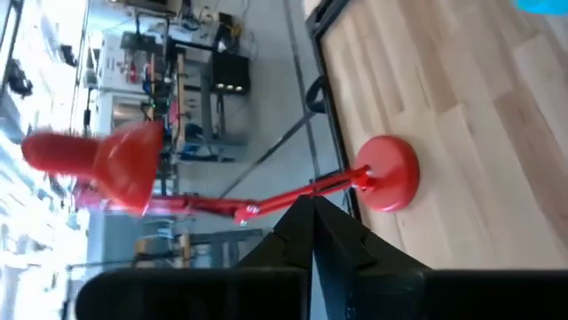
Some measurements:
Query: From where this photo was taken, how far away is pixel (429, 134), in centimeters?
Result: Approximately 49.3 cm.
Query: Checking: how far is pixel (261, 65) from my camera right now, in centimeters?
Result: Approximately 348.4 cm.
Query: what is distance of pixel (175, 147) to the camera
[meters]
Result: Approximately 3.362 m.
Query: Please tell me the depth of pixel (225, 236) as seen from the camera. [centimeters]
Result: Approximately 338.4 cm.
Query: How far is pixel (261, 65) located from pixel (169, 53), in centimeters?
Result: Approximately 126.3 cm.
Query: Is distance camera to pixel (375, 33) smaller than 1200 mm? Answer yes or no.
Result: Yes.
